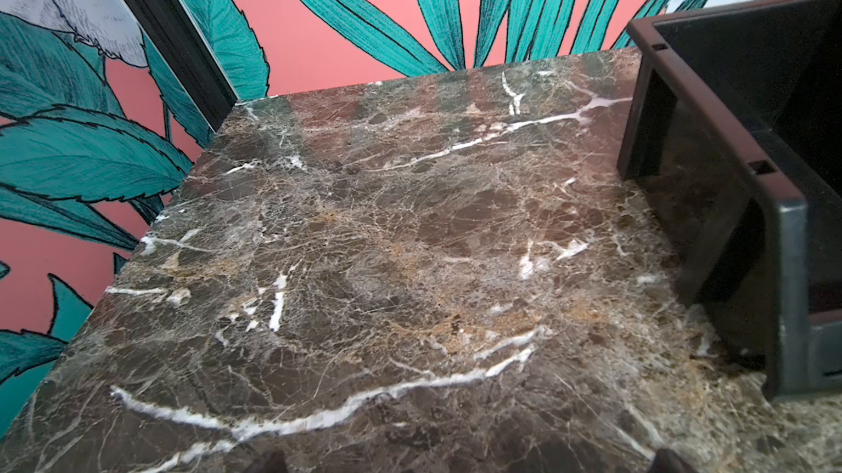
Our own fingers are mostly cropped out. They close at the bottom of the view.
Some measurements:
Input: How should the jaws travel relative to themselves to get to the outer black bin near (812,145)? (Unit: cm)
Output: 21.3 cm right, 4.5 cm up and 16.3 cm forward
